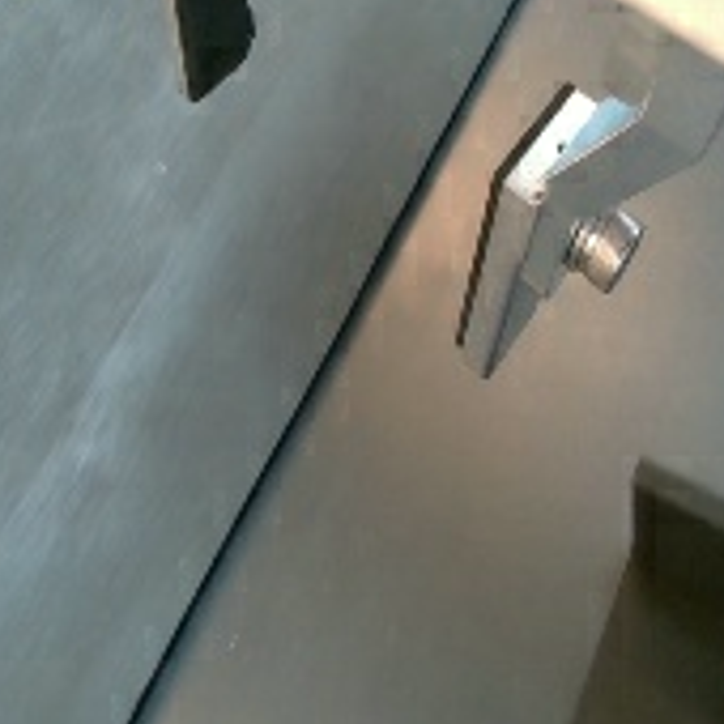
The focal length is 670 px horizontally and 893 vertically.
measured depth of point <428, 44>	36.5 centimetres
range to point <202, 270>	30.8 centimetres
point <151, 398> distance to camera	29.3 centimetres
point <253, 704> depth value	27.0 centimetres
